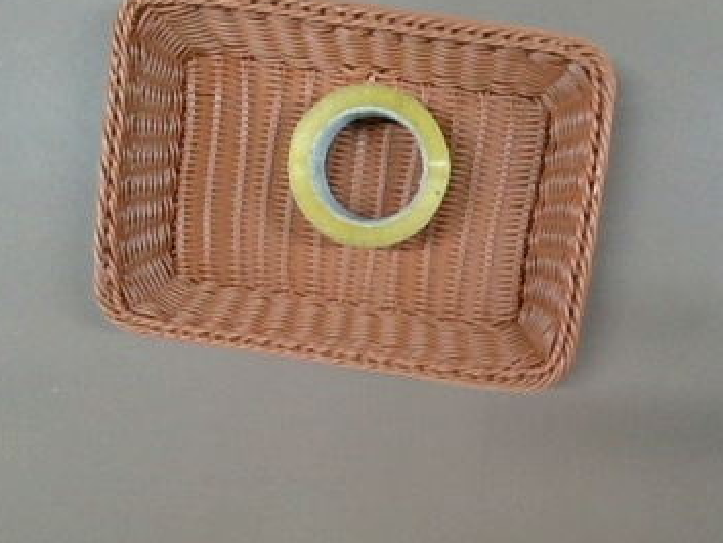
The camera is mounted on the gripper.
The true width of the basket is 243 millimetres.
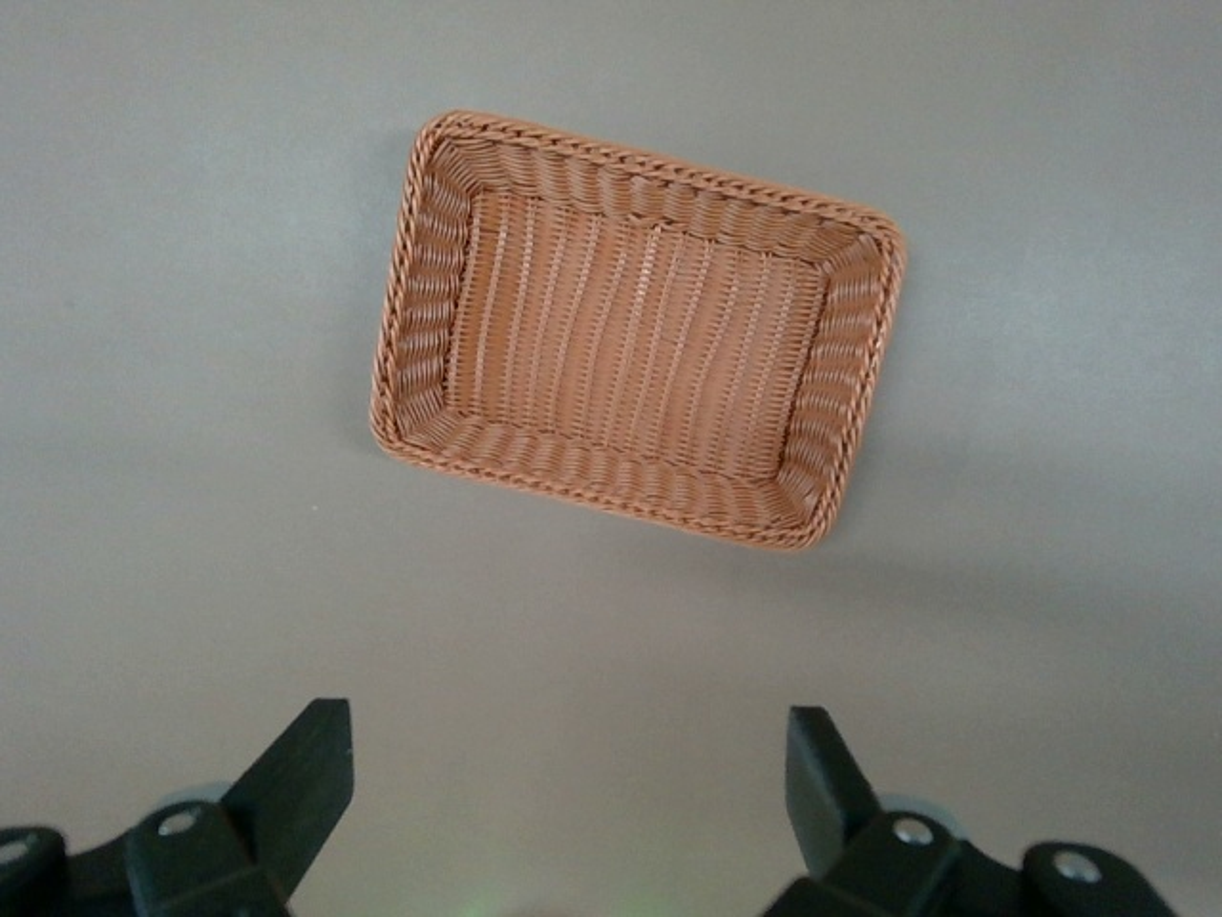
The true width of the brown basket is 243 millimetres.
